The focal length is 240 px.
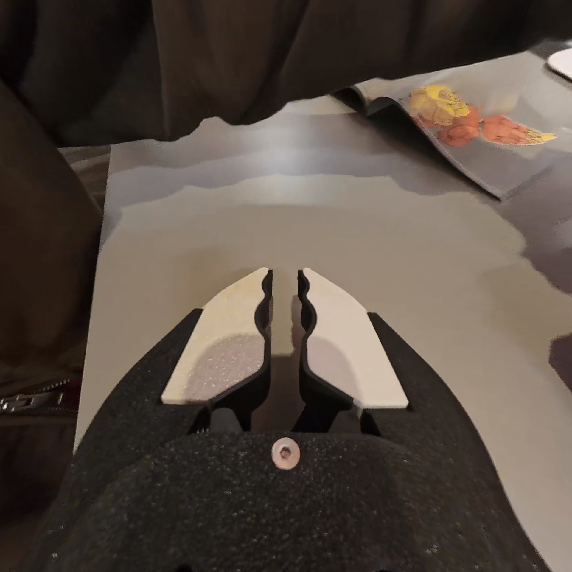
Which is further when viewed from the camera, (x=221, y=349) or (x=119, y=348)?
(x=119, y=348)

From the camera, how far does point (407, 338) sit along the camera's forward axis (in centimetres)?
17.1

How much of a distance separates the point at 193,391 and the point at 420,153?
303mm

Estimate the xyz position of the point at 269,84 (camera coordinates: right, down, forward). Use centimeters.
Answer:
(-1.0, -12.1, 14.4)

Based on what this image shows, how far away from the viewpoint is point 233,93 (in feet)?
0.469

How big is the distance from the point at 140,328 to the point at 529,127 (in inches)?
16.64

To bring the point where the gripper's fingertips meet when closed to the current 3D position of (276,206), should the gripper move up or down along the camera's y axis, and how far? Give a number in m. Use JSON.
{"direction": "up", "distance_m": 0.072}

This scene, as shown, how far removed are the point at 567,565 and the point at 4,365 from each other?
1.072 feet

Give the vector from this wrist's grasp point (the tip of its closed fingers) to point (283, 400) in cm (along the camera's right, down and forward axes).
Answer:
(-0.1, 8.5, 1.6)

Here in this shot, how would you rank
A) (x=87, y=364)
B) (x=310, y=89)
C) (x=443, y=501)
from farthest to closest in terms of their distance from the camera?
(x=87, y=364) > (x=310, y=89) > (x=443, y=501)

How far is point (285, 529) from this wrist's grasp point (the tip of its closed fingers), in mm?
115

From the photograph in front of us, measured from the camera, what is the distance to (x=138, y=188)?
27.7 centimetres

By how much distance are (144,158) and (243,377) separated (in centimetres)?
34.0

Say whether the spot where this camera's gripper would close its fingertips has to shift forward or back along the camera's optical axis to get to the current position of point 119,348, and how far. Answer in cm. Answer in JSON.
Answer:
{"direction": "forward", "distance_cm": 4.6}

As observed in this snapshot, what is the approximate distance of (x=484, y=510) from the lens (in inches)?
1.81

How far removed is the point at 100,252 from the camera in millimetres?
239

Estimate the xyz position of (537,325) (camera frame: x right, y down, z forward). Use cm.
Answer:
(17.4, 2.7, 16.5)

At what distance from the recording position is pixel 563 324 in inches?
6.44

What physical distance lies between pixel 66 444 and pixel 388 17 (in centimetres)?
33.3

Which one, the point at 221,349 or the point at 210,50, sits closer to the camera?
the point at 221,349

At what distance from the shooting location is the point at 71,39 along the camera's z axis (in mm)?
140

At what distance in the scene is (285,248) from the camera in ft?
0.713

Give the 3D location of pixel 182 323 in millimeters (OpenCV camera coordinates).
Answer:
(-38, 14, 88)

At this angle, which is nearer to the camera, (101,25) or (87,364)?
(101,25)

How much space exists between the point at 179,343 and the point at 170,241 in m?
0.186

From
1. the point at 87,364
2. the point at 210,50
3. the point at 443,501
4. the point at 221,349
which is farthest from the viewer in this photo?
the point at 87,364

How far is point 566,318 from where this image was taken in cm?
16.5
